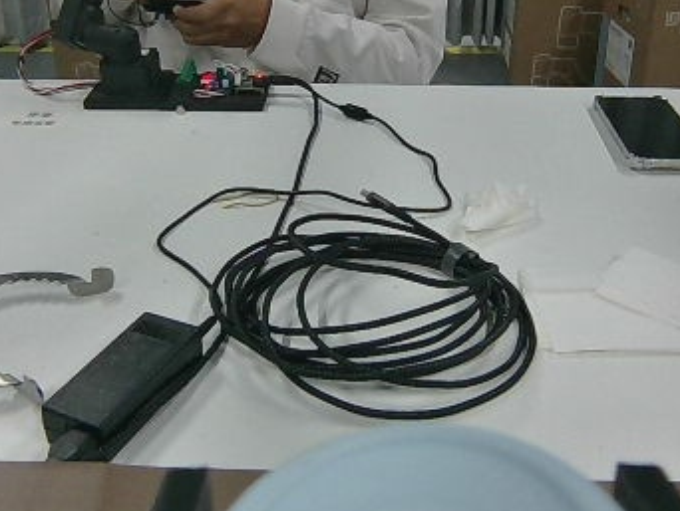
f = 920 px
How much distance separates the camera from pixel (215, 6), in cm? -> Depth: 115.5 cm.
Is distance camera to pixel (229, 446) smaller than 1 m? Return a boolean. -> True
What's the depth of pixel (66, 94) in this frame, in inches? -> Looks like 40.4 in.
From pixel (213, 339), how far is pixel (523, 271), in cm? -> About 24.5 cm.
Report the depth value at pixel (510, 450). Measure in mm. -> The depth is 154 mm.
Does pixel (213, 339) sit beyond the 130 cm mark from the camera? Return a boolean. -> False
